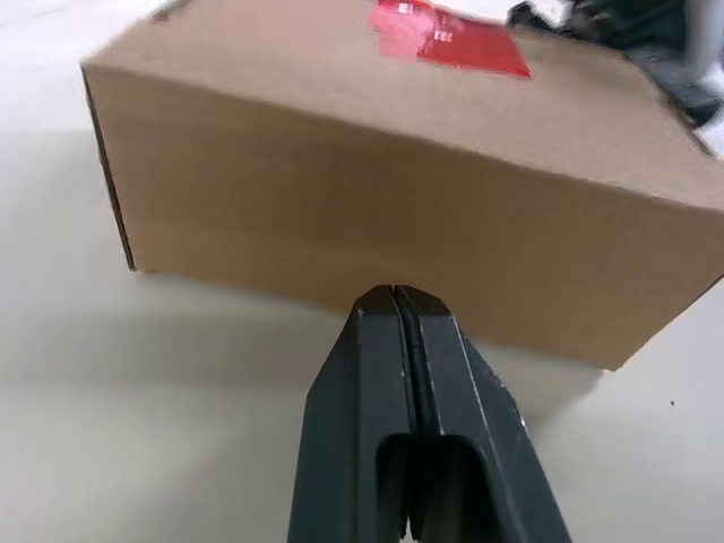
Is the spot at pixel (479, 154) set back farther from the camera than the spot at pixel (626, 365)?
No.
What's the distance to the spot at pixel (628, 291) from the camera position, in cm? Just the number.
10.3
please estimate depth for the spot at pixel (333, 151)
Give it in cm. Just the number.
8.2
Say how much deeper the spot at pixel (141, 204) sits than the spot at pixel (449, 354). Give it in cm. Just the number.
3.1
Can you tell how far the spot at pixel (561, 266) is from the camera, in cm? Just the number.
9.9
